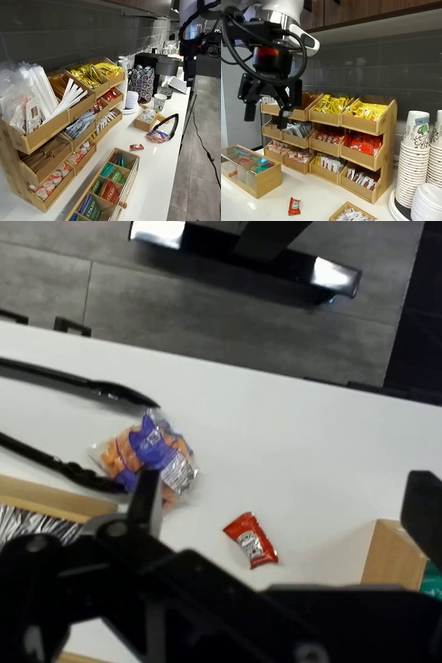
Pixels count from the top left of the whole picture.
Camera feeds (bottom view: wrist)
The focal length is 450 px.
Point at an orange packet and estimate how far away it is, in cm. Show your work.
Position in the image: (251, 540)
Edge pixels: (235, 519), (268, 563)
Span in pixels = √((268 − 235)² + (563 − 519)²) = 55 px
Real span ≈ 6.3 cm
Depth = focal length × real span ÷ span in pixels = 450 × 6.3 ÷ 55 = 51.5 cm
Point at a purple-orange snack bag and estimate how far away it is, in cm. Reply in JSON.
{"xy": [150, 451], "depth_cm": 47.6}
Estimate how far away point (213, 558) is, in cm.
53.1
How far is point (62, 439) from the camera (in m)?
0.500
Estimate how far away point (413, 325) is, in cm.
145.0
